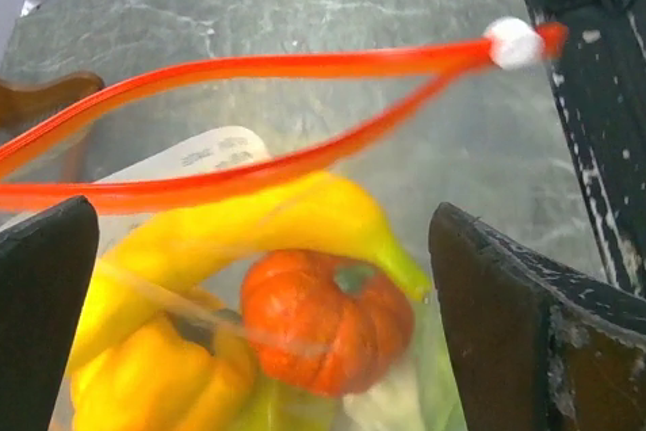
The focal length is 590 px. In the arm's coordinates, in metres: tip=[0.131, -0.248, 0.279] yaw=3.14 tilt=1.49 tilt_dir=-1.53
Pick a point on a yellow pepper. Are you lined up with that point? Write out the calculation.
Yellow pepper: pixel (160, 392)
Going straight down, the gripper lands at: (493, 400)
Error right in the picture ≈ -0.102 m
Error up in the picture ≈ -0.018 m
Picture right, in the arm's axes = (cos(yaw), sin(yaw)) = (cos(3.14), sin(3.14)) = (-1.000, 0.002)
Picture up, in the arm's axes = (-sin(yaw), cos(yaw)) = (-0.002, -1.000)
Move = error right · picture right + error up · picture up = -0.102 · (-1.000, 0.002) + (-0.018) · (-0.002, -1.000) = (0.102, 0.018) m
Target = tip + move = (0.131, -0.248) + (0.102, 0.018) = (0.233, -0.230) m
Length of the move = √(0.102² + 0.018²) = 0.104 m
Lined up (within 0.02 m)? 0.104 ≥ 0.02, so no
